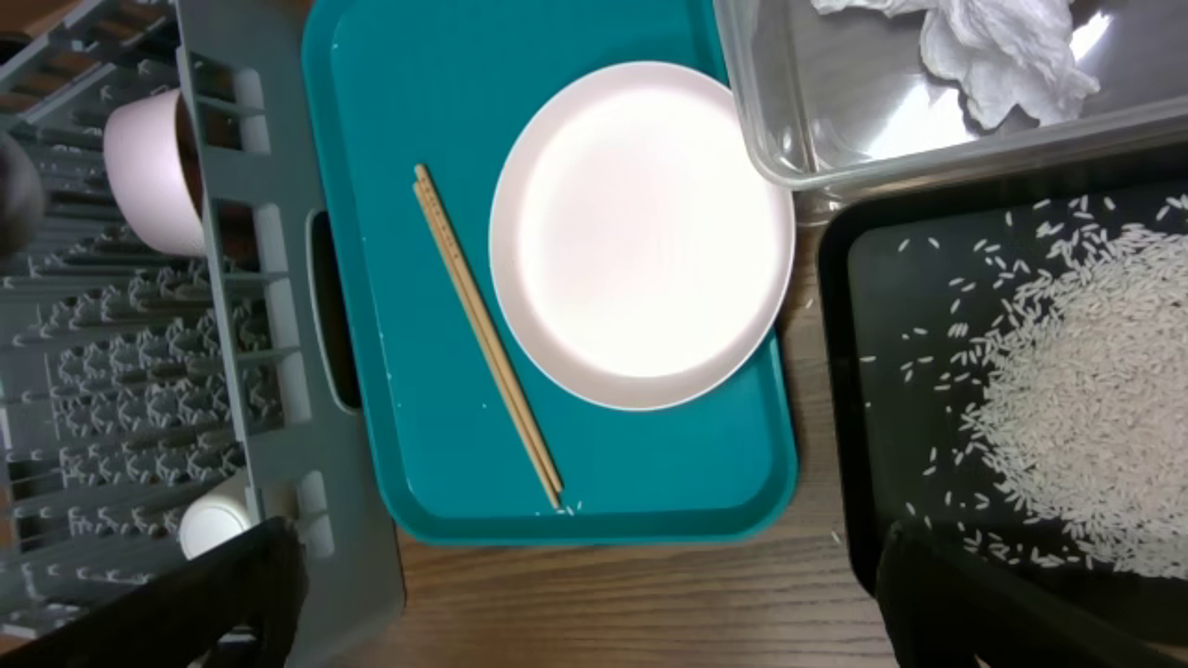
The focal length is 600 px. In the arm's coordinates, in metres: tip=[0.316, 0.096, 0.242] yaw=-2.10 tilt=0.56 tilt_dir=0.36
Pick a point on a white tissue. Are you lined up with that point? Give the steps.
White tissue: at (995, 49)
Where the gripper would land: (797, 361)
Offset right in the picture ≈ 0.076 m
Offset up in the picture ≈ 0.132 m
Picture right, in the arm's axes = (cos(yaw), sin(yaw)) = (cos(-2.10), sin(-2.10)) = (-0.505, -0.863)
Picture up, in the arm's axes = (-sin(yaw), cos(yaw)) = (0.863, -0.505)
Move = offset right × picture right + offset up × picture up = 0.076 × (-0.505, -0.863) + 0.132 × (0.863, -0.505) = (0.076, -0.132) m
New position = tip + move = (0.316, 0.096) + (0.076, -0.132) = (0.392, -0.036) m
Distance to move = √(0.076² + (-0.132)²) = 0.152 m
Lined up (within 0.02 m)? 0.152 ≥ 0.02, so no
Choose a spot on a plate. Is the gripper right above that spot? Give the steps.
Plate: at (645, 238)
Where the gripper would land: (797, 361)
Offset right in the picture ≈ -0.086 m
Offset up in the picture ≈ 0.067 m
Picture right, in the arm's axes = (cos(yaw), sin(yaw)) = (cos(-2.10), sin(-2.10)) = (-0.505, -0.863)
Picture up, in the arm's axes = (-sin(yaw), cos(yaw)) = (0.863, -0.505)
Move = offset right × picture right + offset up × picture up = -0.086 × (-0.505, -0.863) + 0.067 × (0.863, -0.505) = (0.101, 0.040) m
New position = tip + move = (0.316, 0.096) + (0.101, 0.040) = (0.417, 0.136) m
Distance to move = √(0.101² + 0.040²) = 0.109 m
Lined up (within 0.02 m)? 0.109 ≥ 0.02, so no
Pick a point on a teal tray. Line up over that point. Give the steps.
Teal tray: at (435, 73)
Where the gripper would land: (797, 361)
Offset right in the picture ≈ -0.241 m
Offset up in the picture ≈ 0.184 m
Picture right, in the arm's axes = (cos(yaw), sin(yaw)) = (cos(-2.10), sin(-2.10)) = (-0.505, -0.863)
Picture up, in the arm's axes = (-sin(yaw), cos(yaw)) = (0.863, -0.505)
Move = offset right × picture right + offset up × picture up = -0.241 × (-0.505, -0.863) + 0.184 × (0.863, -0.505) = (0.280, 0.115) m
New position = tip + move = (0.316, 0.096) + (0.280, 0.115) = (0.596, 0.211) m
Distance to move = √(0.280² + 0.115²) = 0.303 m
Lined up to begin with (within 0.02 m)? 0.303 ≥ 0.02, so no
